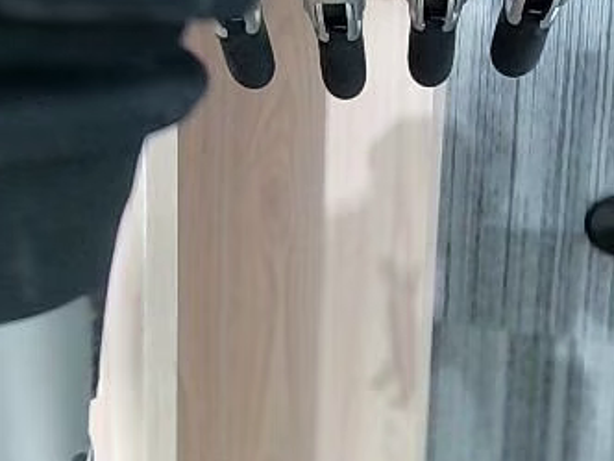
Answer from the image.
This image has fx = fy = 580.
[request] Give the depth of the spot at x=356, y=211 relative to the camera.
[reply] 59.3 cm
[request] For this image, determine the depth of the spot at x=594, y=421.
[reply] 60.6 cm
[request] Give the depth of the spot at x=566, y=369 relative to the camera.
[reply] 61.0 cm
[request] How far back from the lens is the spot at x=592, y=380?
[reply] 60.4 cm
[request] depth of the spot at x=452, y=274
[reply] 63.8 cm
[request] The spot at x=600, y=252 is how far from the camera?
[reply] 59.0 cm
